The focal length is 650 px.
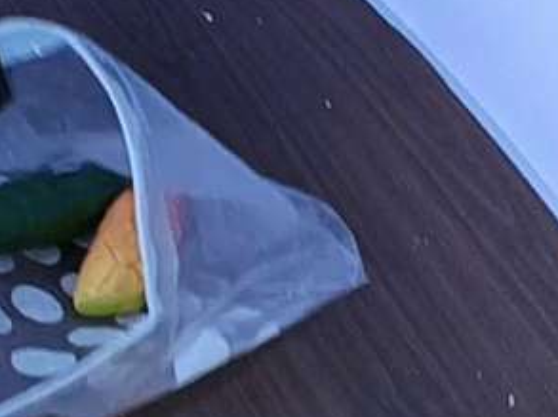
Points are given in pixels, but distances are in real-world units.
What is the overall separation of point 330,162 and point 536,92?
21.3 cm

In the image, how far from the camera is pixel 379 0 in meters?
0.67

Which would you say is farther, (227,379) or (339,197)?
(339,197)

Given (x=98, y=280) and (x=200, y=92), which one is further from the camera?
(x=200, y=92)

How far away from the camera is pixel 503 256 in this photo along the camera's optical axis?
506 mm

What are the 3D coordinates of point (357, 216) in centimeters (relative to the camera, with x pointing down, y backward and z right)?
(0.6, -48.8, 5.9)

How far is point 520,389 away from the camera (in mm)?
444

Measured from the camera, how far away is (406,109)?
568 mm

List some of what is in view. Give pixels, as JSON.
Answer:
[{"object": "dark green cucumber", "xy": [19, 208]}]

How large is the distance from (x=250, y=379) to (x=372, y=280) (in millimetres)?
119

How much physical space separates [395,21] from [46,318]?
474 mm

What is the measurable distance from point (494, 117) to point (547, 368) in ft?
0.82

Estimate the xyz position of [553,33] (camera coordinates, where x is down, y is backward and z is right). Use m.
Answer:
(-0.150, -0.519, 0.243)

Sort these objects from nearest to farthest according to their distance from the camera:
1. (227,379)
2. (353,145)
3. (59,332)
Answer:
(59,332), (227,379), (353,145)

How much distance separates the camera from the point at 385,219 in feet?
1.62

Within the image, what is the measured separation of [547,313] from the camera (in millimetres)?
486

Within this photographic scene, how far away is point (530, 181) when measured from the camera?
1.845ft

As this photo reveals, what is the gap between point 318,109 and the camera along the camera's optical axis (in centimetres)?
54.0
